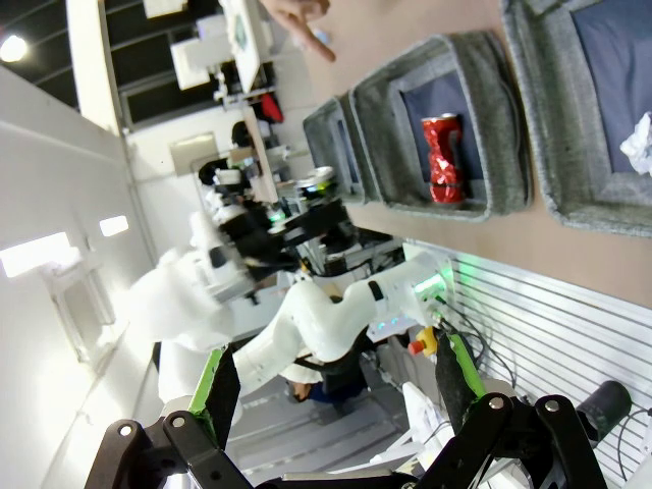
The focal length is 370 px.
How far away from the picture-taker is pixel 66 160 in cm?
292.2

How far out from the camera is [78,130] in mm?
3340

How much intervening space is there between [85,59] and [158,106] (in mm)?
1554

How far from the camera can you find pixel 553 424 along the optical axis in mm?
79

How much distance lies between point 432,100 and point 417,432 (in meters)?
1.04

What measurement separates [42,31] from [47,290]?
498.3 cm

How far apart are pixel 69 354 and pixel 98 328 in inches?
22.01

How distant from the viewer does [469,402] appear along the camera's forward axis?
0.10 metres

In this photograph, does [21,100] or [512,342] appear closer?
[512,342]

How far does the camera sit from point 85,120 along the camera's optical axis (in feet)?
11.71

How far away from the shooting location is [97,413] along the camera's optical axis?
7.113 feet

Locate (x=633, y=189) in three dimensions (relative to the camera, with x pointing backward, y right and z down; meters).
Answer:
(-0.246, 0.275, -0.057)

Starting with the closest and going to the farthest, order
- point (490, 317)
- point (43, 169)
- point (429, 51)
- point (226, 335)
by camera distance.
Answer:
point (429, 51)
point (226, 335)
point (490, 317)
point (43, 169)

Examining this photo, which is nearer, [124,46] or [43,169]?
[43,169]

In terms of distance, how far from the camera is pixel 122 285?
3656mm

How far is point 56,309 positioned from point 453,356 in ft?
9.31

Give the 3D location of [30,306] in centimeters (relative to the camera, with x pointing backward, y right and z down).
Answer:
(-182.1, -187.3, 33.5)

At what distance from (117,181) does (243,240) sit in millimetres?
4974

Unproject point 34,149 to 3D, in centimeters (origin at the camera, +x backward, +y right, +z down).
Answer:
(-225.7, -234.0, -84.0)

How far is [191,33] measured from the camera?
5.23 m

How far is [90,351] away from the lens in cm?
241.3

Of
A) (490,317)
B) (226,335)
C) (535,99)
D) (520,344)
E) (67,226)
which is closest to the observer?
(535,99)

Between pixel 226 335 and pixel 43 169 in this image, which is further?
pixel 43 169
